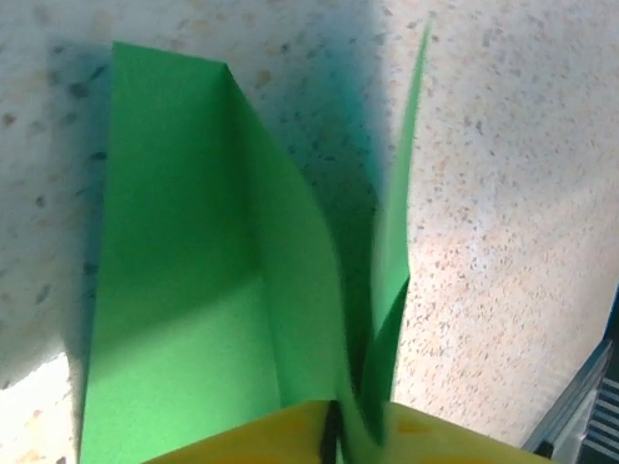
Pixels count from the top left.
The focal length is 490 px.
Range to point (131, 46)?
89mm
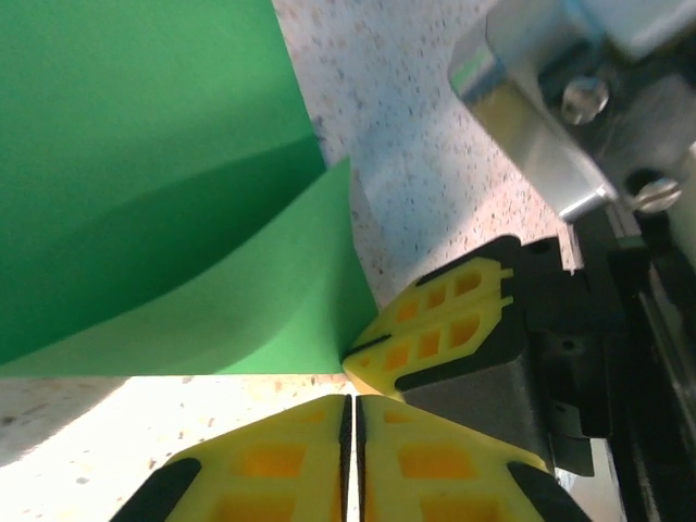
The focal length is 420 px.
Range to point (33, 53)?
80mm
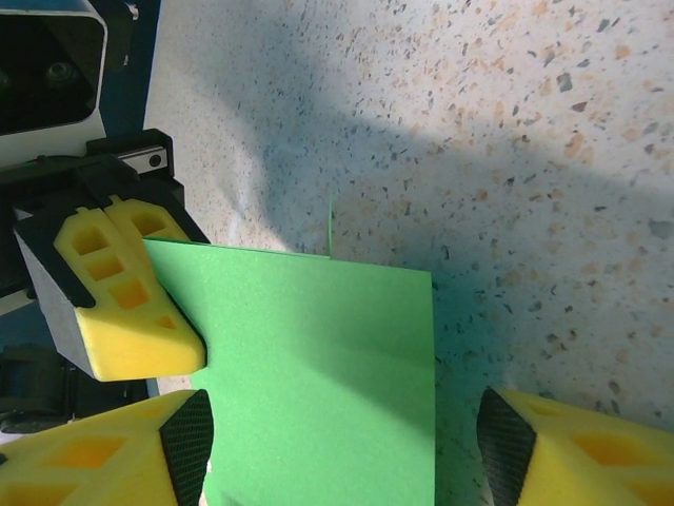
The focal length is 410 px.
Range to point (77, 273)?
127mm
